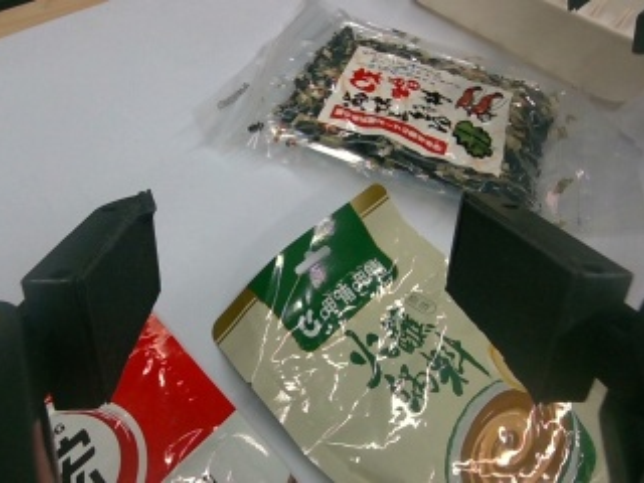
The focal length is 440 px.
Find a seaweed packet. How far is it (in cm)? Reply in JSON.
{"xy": [353, 93], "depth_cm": 30.2}
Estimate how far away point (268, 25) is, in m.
0.37
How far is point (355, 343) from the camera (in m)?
0.21
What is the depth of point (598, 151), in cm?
30.1
